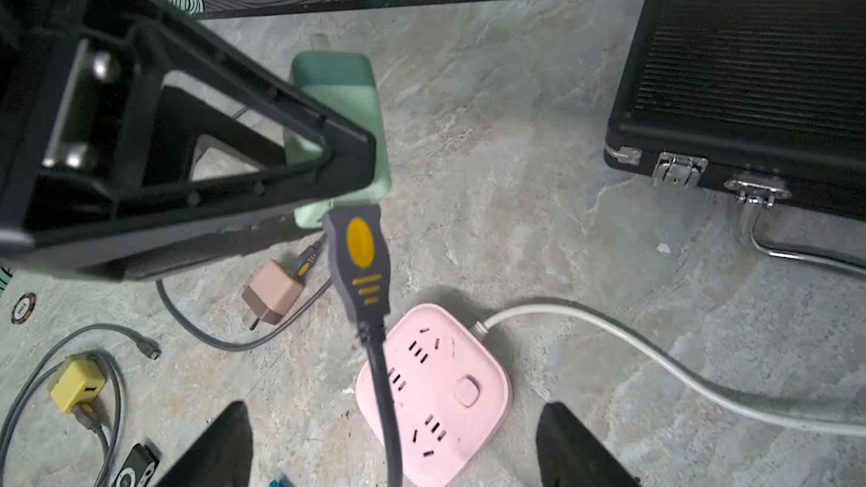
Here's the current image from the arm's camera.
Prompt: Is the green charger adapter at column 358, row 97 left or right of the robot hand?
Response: left

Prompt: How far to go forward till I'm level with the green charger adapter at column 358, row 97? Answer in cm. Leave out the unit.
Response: 6.5

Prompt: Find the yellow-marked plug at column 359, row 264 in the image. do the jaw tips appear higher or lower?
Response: lower

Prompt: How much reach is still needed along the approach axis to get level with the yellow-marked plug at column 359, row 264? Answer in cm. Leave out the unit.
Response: 4.4

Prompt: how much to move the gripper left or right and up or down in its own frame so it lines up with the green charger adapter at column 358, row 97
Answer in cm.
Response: 1.0 to the left, 5.7 up

